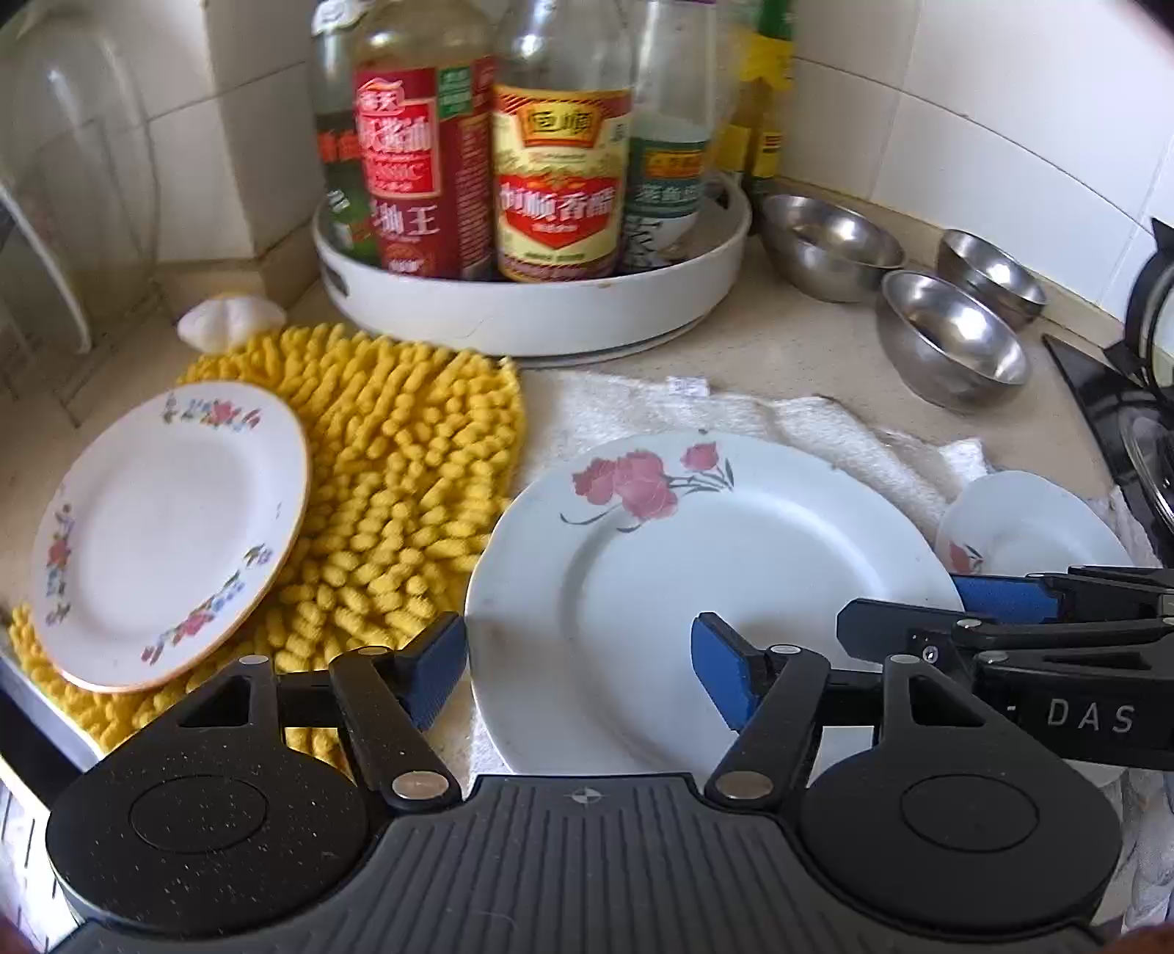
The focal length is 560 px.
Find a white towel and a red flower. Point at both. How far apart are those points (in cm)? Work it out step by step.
White towel: at (771, 419), depth ≈ 27.7 cm
Red flower: at (645, 486), depth ≈ 18.5 cm
Offset in the image plane ≈ 8.6 cm
Depth offset = 27.7 − 18.5 = 9.2 cm
Distance = √(offset in the image plane² + depth offset²) = √(8.6² + 9.2²) = 12.6 cm
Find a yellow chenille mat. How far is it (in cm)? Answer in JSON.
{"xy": [397, 485], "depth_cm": 22.4}
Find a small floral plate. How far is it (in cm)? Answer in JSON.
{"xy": [169, 529], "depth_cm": 20.3}
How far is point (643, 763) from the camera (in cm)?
13.9
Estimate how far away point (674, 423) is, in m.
0.27
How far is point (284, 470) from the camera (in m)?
0.22
